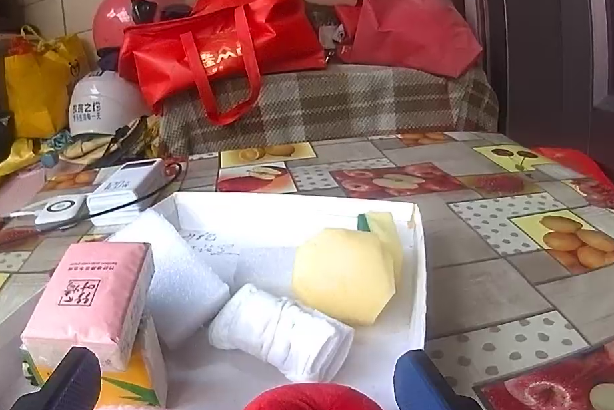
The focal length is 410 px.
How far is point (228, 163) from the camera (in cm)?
65.9
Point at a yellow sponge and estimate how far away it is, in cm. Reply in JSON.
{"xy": [345, 276], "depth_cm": 25.6}
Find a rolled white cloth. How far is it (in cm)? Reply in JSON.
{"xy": [283, 334], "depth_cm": 22.2}
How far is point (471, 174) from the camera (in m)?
0.506
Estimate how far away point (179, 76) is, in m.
0.751
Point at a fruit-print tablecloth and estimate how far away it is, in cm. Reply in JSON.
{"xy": [585, 294], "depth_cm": 25.3}
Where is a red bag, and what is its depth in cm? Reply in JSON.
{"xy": [219, 46], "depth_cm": 73.9}
